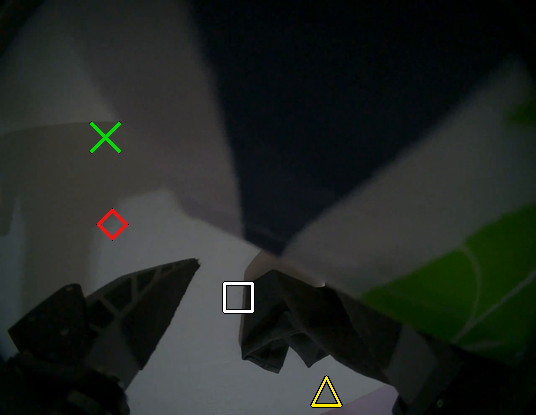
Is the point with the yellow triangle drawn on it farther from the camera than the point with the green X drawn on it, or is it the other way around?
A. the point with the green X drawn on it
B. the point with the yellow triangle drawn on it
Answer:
A
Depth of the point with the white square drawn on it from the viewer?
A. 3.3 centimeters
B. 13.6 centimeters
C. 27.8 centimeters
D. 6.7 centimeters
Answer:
C
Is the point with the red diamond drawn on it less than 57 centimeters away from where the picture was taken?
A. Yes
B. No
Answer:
A
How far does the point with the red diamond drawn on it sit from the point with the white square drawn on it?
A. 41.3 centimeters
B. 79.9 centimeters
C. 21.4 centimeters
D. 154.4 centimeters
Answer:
C
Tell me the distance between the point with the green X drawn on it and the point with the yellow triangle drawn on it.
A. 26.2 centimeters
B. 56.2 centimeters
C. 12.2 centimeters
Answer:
B
